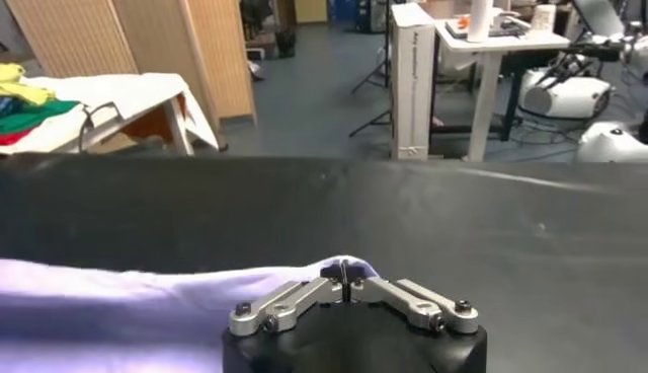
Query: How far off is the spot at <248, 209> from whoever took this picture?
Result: Depth: 17.8 in.
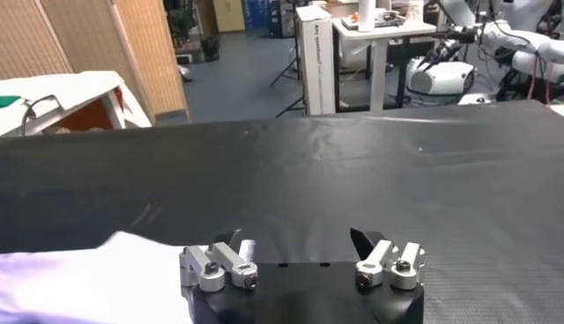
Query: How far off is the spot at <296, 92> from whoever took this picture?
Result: Depth: 119.0 in.
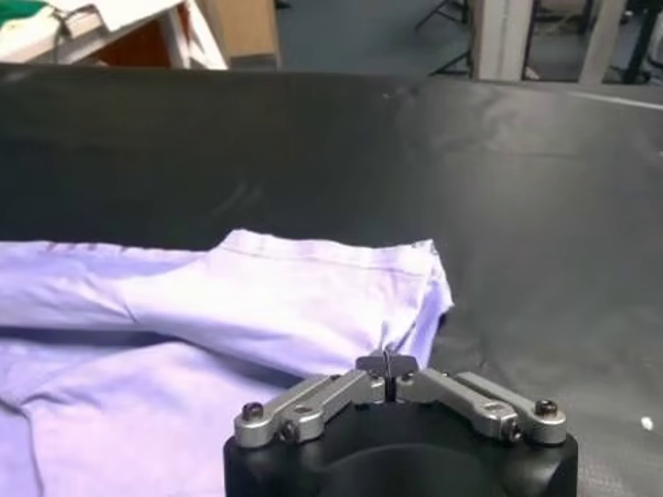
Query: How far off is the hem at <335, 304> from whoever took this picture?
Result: Depth: 10.6 in.
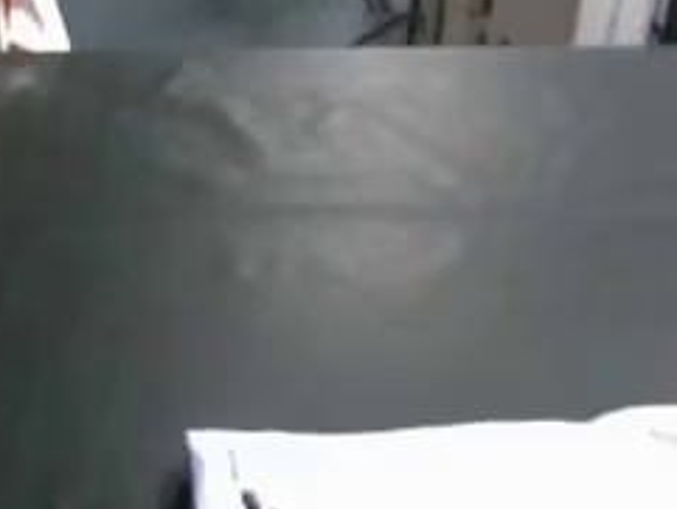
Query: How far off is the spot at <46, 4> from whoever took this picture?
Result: Depth: 45.0 in.
